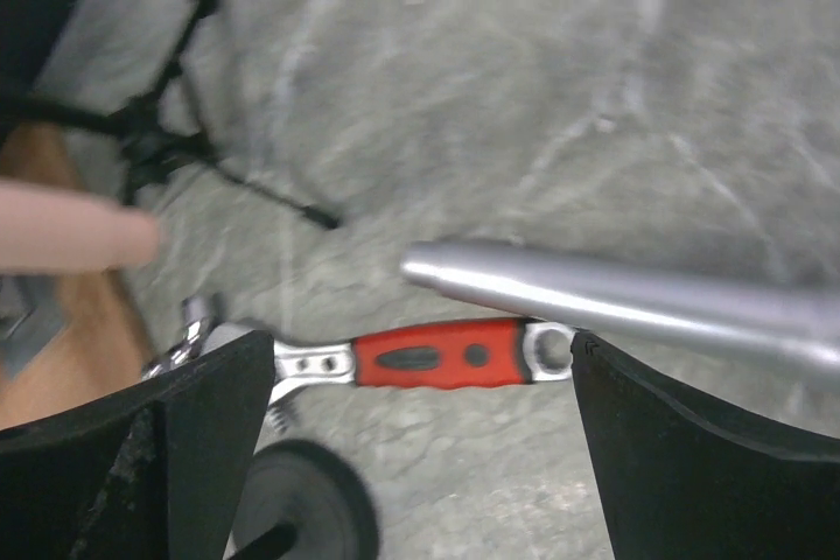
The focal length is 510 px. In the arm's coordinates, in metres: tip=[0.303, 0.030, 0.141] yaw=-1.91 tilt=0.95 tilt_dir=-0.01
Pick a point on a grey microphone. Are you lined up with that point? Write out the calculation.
Grey microphone: at (837, 337)
Where the gripper would land if lowered vertically: (525, 316)
Error right in the picture ~ 0.131 m
Error up in the picture ~ -0.006 m
Picture right, in the arm's axes = (cos(yaw), sin(yaw)) = (cos(-1.91), sin(-1.91)) = (-0.333, -0.943)
Picture up, in the arm's axes = (-sin(yaw), cos(yaw)) = (0.943, -0.333)
Move = error right * picture right + error up * picture up = 0.131 * (-0.333, -0.943) + (-0.006) * (0.943, -0.333) = (-0.049, -0.122) m
Target = tip + move = (0.303, 0.030) + (-0.049, -0.122) = (0.254, -0.092) m
Distance to move = sqrt((-0.049)**2 + (-0.122)**2) = 0.131 m
Lined up (within 0.02 m)? 0.131 >= 0.02, so no
